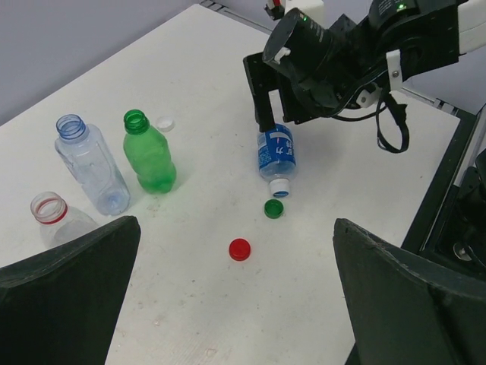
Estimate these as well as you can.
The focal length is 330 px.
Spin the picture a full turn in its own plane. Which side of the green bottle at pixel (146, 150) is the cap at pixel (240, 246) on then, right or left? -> Right.
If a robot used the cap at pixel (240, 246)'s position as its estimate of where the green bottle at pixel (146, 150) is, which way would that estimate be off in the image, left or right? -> Right.
